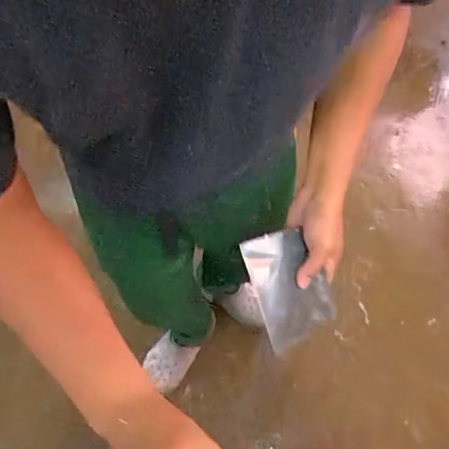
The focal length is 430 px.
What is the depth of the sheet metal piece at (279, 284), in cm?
55.0
